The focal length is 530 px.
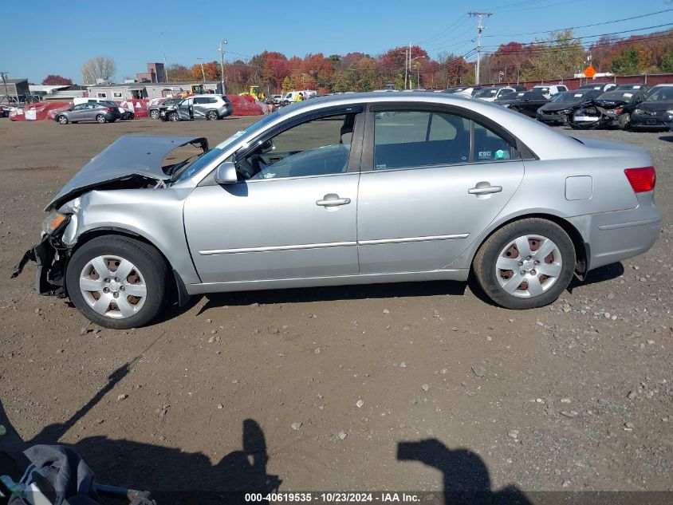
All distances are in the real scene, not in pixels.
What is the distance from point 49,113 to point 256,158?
157 ft

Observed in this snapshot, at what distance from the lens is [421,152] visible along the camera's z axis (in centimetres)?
409

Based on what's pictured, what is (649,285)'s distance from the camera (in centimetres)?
469

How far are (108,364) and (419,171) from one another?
2.65 m

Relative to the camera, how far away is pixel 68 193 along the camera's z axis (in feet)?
13.6

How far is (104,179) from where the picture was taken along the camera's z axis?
413 centimetres

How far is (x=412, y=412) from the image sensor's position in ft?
10.1

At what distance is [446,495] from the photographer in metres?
2.48

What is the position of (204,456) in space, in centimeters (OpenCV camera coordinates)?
(-70, 108, 281)

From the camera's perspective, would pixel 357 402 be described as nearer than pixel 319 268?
Yes

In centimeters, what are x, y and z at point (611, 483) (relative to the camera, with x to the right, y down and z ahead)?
(130, 110, 251)

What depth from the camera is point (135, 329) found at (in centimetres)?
423

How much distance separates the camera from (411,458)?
2731 millimetres

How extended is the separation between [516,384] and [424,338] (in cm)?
78

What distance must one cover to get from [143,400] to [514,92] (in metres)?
32.2

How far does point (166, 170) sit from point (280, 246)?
69.7 inches

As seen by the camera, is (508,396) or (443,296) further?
(443,296)

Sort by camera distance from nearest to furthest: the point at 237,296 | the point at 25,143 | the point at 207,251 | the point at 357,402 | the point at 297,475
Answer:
the point at 297,475, the point at 357,402, the point at 207,251, the point at 237,296, the point at 25,143

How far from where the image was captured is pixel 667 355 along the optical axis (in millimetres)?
3549

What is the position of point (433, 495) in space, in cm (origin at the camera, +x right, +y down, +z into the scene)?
(46, 114, 248)

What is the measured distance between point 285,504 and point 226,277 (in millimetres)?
1966

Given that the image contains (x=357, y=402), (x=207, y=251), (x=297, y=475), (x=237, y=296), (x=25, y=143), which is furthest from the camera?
(x=25, y=143)

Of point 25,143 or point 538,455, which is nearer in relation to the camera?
point 538,455
